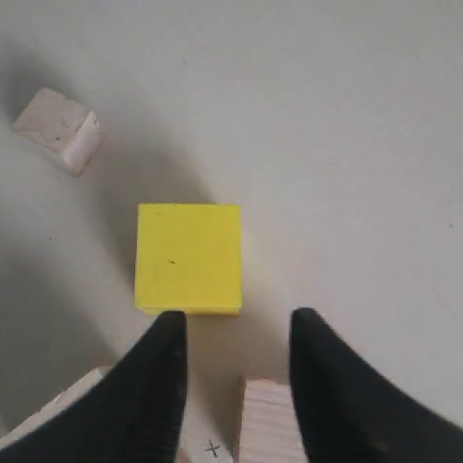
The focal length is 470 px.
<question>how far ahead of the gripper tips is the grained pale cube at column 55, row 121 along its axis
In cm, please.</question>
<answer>22.6 cm along the approach axis.</answer>
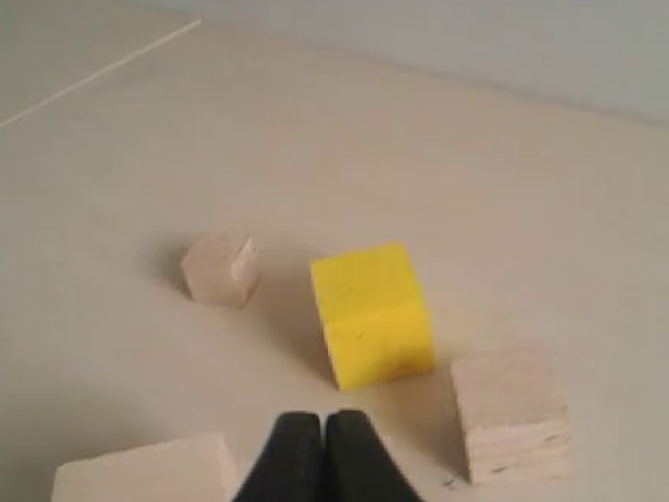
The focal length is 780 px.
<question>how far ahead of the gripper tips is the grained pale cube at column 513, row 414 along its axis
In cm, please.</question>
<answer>24.0 cm along the approach axis.</answer>
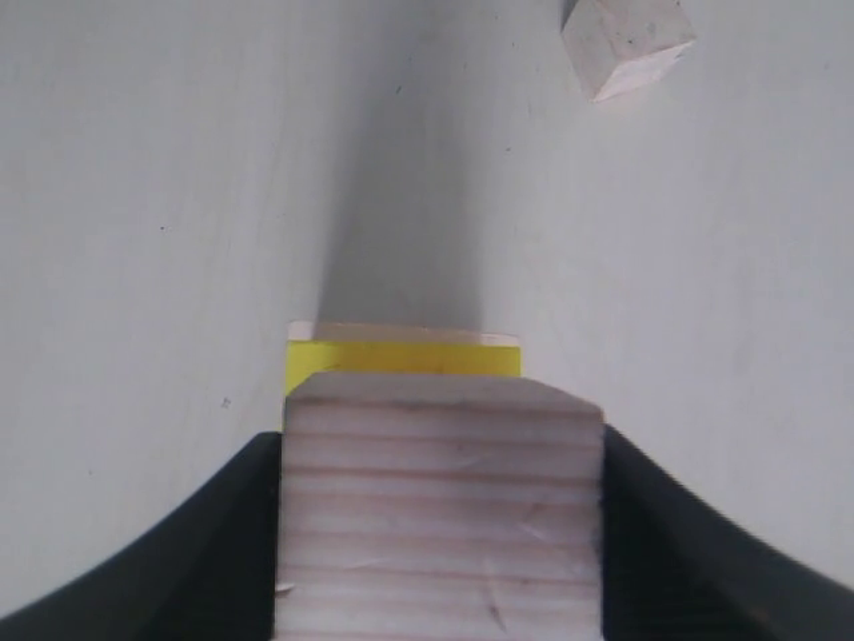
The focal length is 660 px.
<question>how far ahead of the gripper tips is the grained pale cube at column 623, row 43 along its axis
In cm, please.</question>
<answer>21.8 cm along the approach axis.</answer>
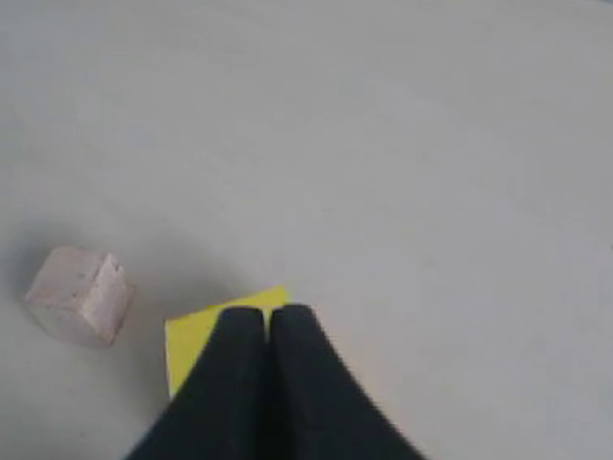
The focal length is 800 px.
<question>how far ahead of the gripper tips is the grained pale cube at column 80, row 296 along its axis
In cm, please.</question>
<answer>28.5 cm along the approach axis.</answer>
